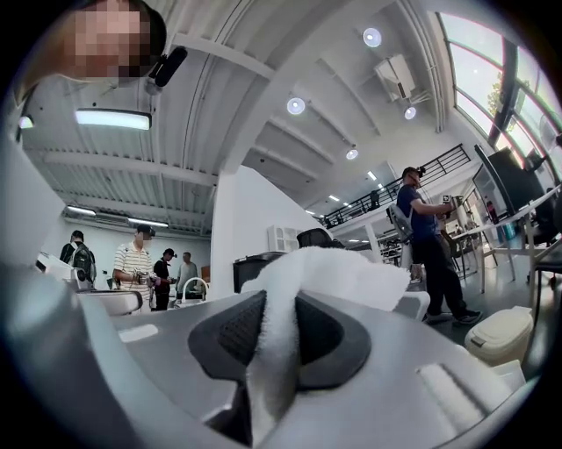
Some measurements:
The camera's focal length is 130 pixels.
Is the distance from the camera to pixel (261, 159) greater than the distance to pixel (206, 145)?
yep
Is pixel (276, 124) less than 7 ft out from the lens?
nope
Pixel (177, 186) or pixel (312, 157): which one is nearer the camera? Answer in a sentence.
I'd say pixel (177, 186).
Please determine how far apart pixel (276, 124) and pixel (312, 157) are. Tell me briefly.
About 8.4 ft apart.
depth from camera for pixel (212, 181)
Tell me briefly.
7.4 ft.
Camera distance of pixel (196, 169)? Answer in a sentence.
The depth is 6.8 ft.
